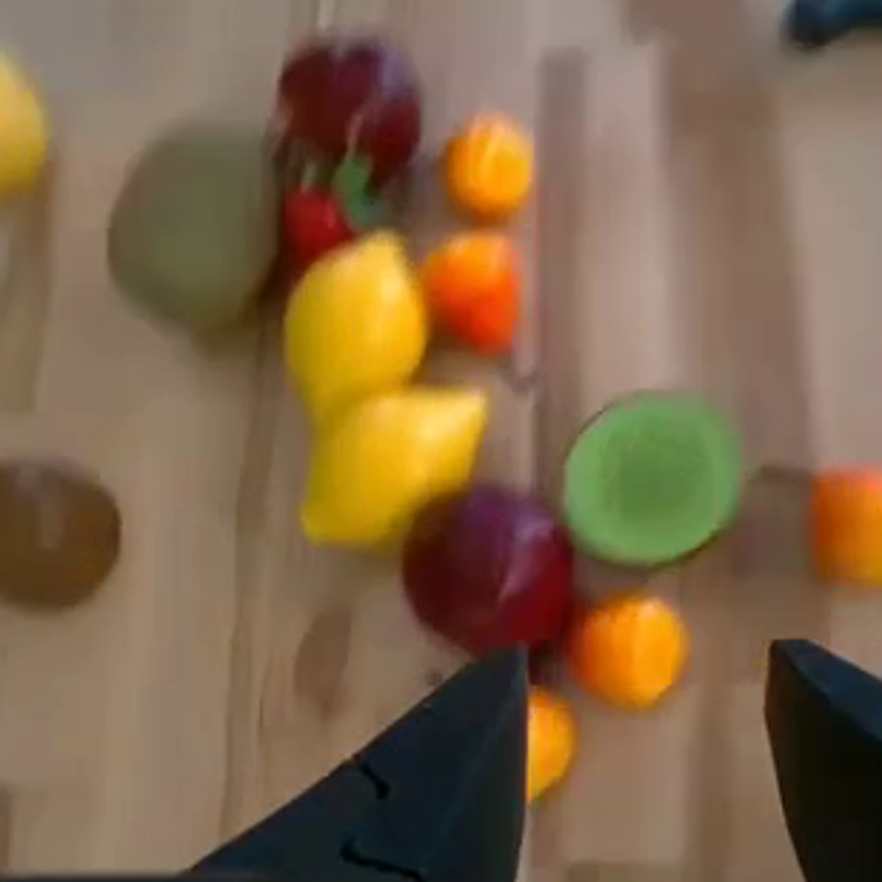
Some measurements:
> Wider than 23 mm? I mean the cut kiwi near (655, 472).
Yes
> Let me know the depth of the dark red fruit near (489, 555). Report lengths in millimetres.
Approx. 242 mm
